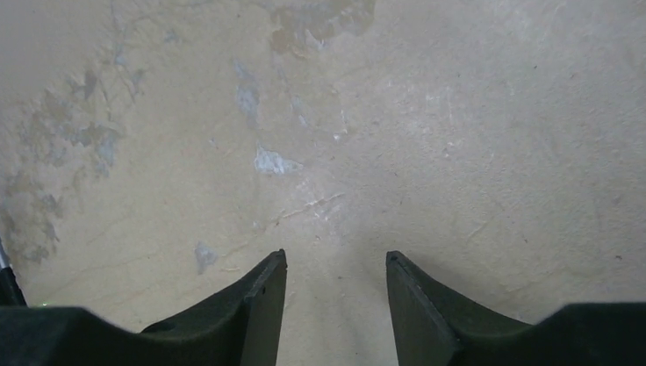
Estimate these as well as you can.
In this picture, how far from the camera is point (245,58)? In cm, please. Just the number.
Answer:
20.9
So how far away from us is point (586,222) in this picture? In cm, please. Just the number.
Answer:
13.5
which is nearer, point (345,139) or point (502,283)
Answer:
point (502,283)
